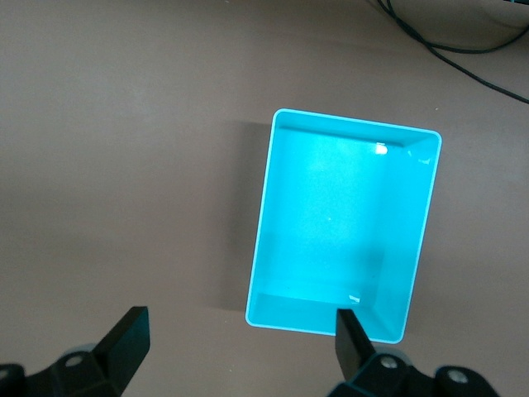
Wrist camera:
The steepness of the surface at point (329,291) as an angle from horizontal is 4 degrees.
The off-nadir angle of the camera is 5 degrees.
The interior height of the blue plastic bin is 10.9 centimetres.
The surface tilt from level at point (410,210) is 86 degrees.
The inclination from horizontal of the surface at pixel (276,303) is 85 degrees.
